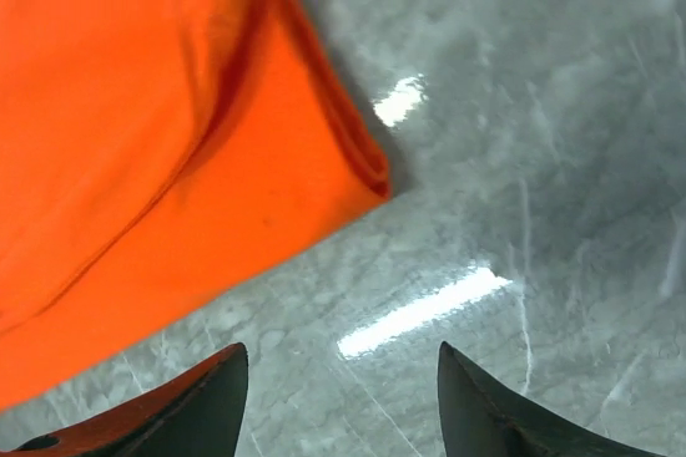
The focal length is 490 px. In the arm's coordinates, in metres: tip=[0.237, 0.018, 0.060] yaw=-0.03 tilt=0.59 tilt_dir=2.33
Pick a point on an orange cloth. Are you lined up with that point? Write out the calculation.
Orange cloth: pixel (152, 150)
Spot straight below the gripper: (403, 287)
Offset right in the image ≈ -0.097 m
Offset up in the image ≈ 0.049 m
Image right, in the arm's axes = (cos(yaw), sin(yaw)) = (cos(-0.03), sin(-0.03)) = (1.000, -0.030)
Image up, in the arm's axes = (-sin(yaw), cos(yaw)) = (0.030, 1.000)
Move = offset right * image right + offset up * image up = -0.097 * (1.000, -0.030) + 0.049 * (0.030, 1.000) = (-0.096, 0.052) m
New position = tip + move = (0.237, 0.018) + (-0.096, 0.052) = (0.141, 0.070) m
Length of the move = sqrt((-0.096)^2 + 0.052^2) = 0.109 m
Lined up (within 0.02 m)? 0.109 >= 0.02, so no
